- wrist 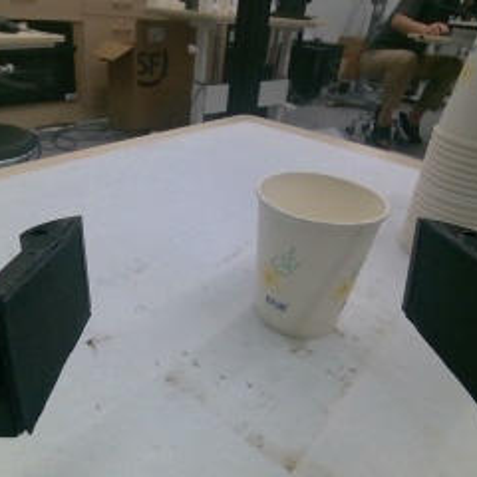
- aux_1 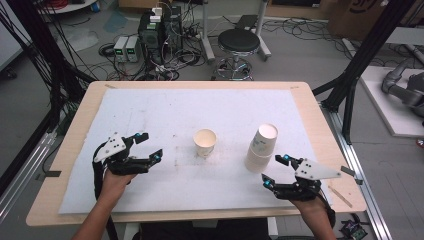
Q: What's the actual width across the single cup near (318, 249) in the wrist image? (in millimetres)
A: 61
